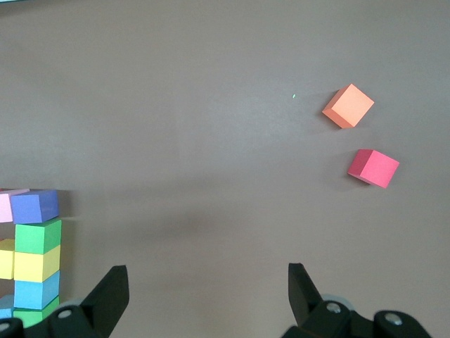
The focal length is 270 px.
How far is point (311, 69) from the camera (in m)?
0.585
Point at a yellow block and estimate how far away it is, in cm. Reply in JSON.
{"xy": [31, 267], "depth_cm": 56.0}
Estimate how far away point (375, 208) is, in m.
0.614
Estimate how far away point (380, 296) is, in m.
0.635
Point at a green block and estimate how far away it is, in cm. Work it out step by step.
Location: (35, 239)
Edges: (38, 223), (38, 253)
Size in the image = 253 - 223 = 30 px
Actual size ≈ 6.3 cm
Depth = focal length * actual size / size in the image = 270 * 6.3 / 30 = 56.7 cm
